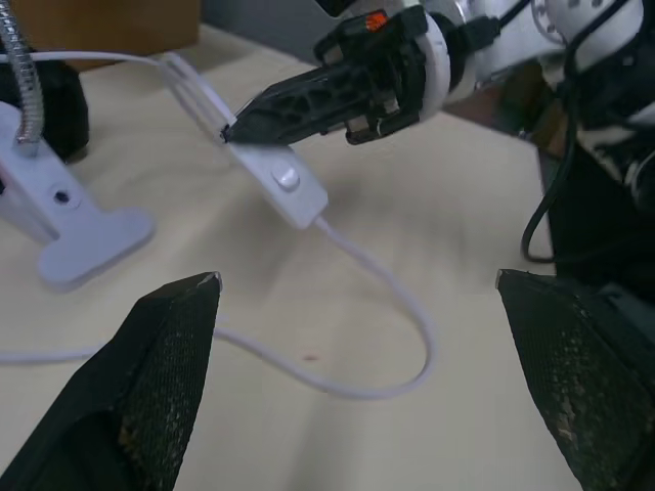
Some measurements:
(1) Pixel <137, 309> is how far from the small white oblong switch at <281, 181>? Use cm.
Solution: 13.4 cm
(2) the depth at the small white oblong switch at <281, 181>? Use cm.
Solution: 20.1 cm
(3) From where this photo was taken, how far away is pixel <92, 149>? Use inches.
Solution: 12.9 in
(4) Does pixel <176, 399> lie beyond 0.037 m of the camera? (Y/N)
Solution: Y
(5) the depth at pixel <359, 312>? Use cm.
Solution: 26.2 cm
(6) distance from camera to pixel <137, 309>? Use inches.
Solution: 2.9 in
